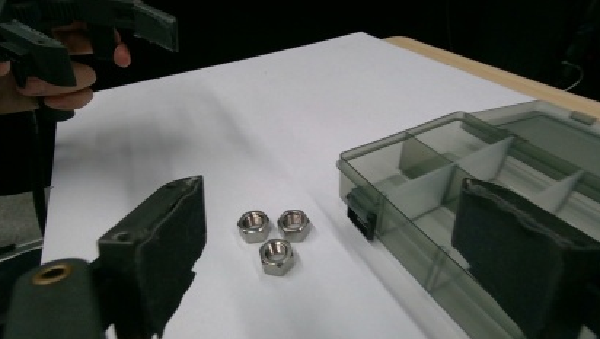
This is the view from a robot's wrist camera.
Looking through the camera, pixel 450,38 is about 124.8 cm away.
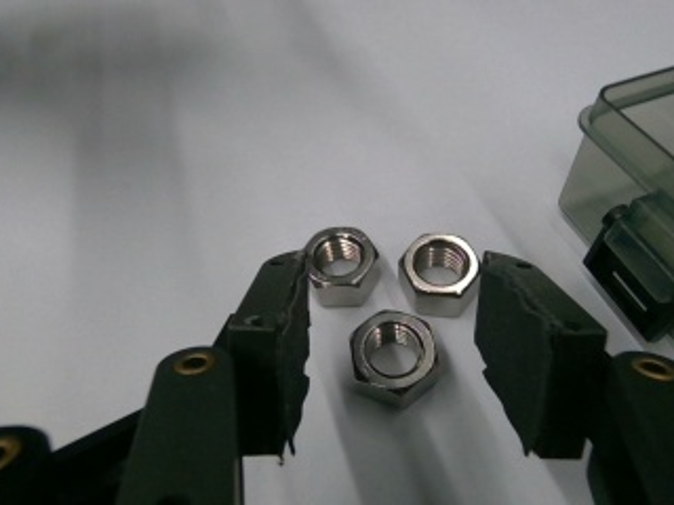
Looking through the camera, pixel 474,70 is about 19.2 cm away.
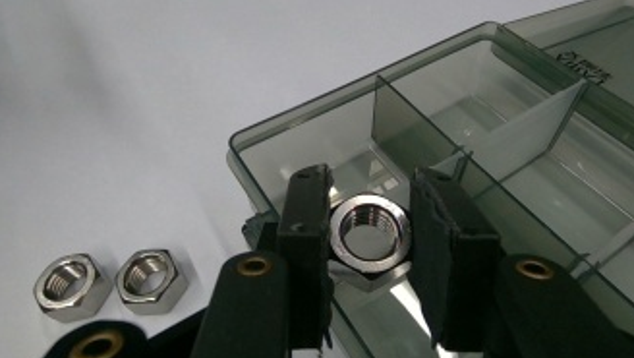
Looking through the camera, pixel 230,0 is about 27.5 cm away.
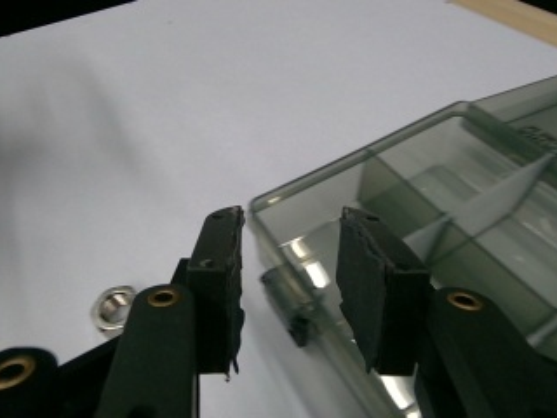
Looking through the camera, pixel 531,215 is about 19.5 cm away.
